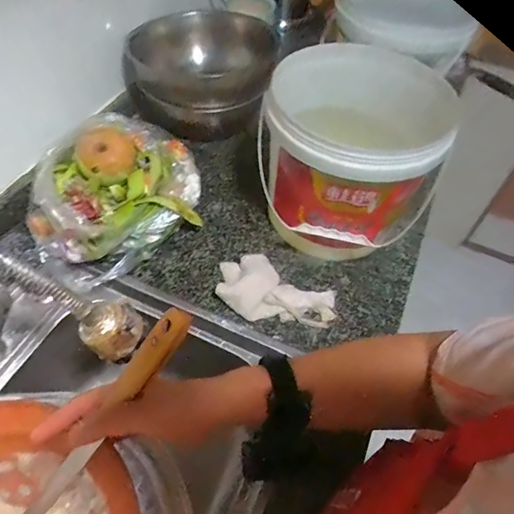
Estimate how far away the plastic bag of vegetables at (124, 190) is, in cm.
61.3
